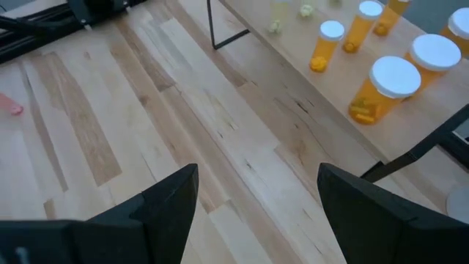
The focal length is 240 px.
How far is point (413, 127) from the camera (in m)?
0.275
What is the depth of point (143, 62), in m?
0.526
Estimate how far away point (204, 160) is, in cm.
42.1
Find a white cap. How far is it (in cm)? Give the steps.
Position in the image: (394, 75)
Edge pixels: (369, 77), (420, 77)
Size in the image = 420 - 369 = 51 px
Physical size ~ 4.6 cm
Depth = focal length * physical size / size in the image = 240 * 4.6 / 51 = 21.6 cm
